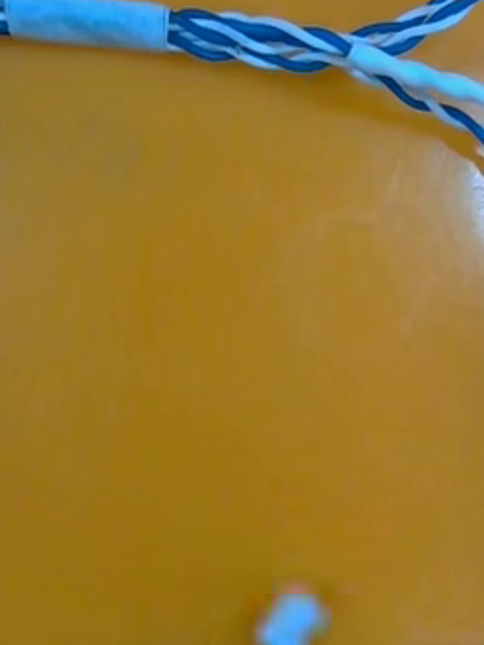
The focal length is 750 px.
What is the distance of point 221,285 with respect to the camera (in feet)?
0.327

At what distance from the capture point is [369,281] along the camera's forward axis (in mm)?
101

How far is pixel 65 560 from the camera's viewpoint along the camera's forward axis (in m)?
0.100

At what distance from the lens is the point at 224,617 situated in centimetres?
10.2

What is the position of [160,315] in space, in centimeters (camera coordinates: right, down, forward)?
(-1.1, -0.1, 9.9)

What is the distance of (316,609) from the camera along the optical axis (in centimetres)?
10.3

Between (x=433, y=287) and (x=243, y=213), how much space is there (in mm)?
27

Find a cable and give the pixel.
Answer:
(293, 626)

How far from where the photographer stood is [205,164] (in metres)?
0.099

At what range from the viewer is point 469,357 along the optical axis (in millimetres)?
103

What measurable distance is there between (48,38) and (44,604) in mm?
74

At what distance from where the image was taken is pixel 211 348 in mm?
100

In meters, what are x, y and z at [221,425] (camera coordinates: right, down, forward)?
(-0.003, 0.014, 0.101)

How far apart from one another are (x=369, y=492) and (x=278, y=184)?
43 millimetres
